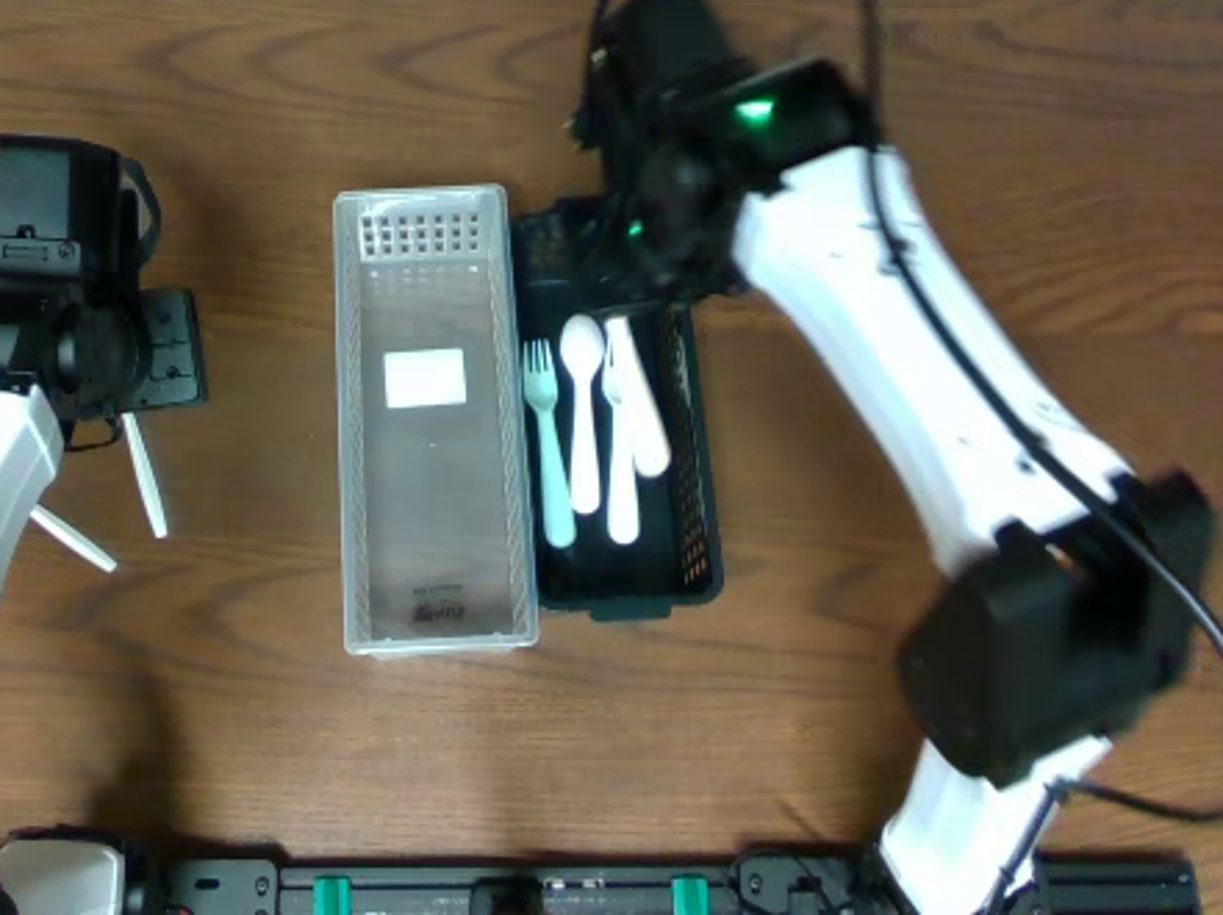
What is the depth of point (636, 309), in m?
0.73
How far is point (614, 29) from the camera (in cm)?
63.5
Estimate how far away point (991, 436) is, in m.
0.47
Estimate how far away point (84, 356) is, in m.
0.55
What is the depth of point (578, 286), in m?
0.72
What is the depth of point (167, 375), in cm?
70.1
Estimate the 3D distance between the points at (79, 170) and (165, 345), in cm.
13.3
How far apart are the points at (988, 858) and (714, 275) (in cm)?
33.3
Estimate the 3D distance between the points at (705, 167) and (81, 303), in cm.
28.0
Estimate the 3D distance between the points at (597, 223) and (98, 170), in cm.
27.9
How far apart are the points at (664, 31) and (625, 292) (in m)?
0.16
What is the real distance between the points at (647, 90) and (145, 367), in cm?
30.2
